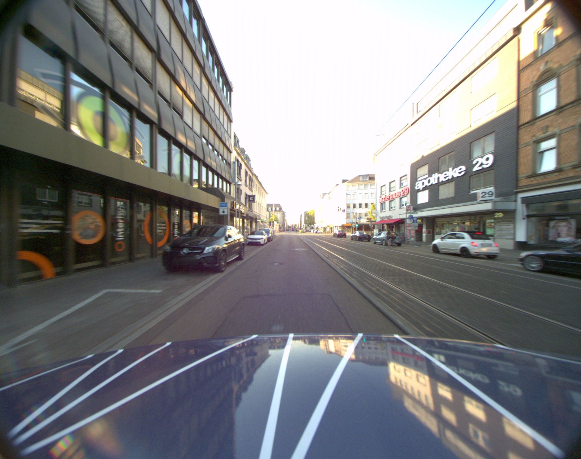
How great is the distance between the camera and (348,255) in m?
12.2

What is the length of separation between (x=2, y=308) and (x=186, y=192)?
6901mm

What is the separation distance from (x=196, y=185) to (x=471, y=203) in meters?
23.6

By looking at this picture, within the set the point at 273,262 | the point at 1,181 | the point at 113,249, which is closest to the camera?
the point at 1,181

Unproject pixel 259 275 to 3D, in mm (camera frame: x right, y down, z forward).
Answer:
(-1171, 1598, 7426)

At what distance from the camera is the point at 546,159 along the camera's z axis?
13398 mm

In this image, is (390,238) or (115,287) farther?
(390,238)

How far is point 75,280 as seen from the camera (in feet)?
20.5

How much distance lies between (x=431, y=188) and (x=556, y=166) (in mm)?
11244

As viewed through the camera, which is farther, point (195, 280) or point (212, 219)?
point (212, 219)

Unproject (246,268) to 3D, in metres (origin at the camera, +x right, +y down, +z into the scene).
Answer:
(-1.94, 1.58, 8.81)

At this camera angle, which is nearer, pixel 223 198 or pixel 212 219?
pixel 223 198

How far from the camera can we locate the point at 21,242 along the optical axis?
17.1 feet

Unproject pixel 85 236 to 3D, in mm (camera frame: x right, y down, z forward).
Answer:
(-6794, 160, 6738)

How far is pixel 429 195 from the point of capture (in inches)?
951

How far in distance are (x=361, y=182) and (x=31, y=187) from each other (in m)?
66.6

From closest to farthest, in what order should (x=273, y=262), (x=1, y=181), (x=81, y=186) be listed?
(x=1, y=181) < (x=81, y=186) < (x=273, y=262)

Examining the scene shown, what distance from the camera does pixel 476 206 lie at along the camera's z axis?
53.5 ft

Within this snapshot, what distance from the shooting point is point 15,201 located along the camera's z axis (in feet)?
16.5

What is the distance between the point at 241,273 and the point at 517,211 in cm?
1984

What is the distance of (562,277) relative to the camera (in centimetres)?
668

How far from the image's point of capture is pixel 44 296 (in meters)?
4.93

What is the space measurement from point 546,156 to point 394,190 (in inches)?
751
